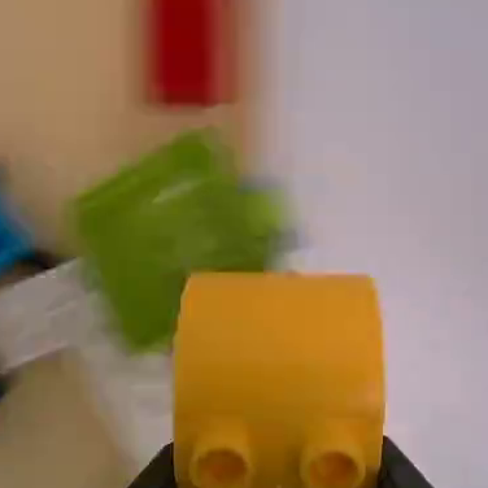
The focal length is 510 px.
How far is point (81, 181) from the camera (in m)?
0.22
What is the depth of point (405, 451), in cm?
23.1
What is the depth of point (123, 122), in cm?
22.4
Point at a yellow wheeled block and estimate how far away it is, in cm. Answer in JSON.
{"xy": [279, 384], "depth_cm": 7.7}
